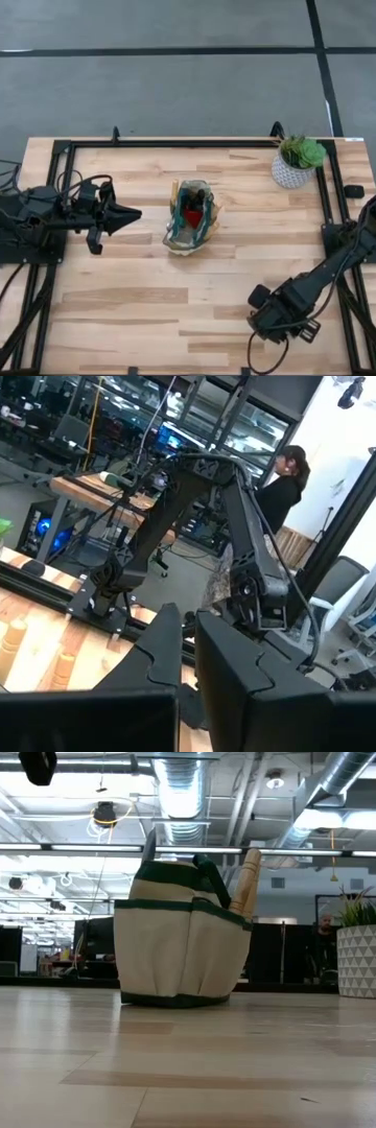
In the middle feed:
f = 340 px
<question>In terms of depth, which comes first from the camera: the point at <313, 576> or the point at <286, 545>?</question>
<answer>the point at <313, 576></answer>
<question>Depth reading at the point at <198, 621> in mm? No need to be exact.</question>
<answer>94 mm</answer>
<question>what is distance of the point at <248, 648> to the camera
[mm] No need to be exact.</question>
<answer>78 mm</answer>
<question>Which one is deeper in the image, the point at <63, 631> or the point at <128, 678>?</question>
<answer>the point at <63, 631></answer>
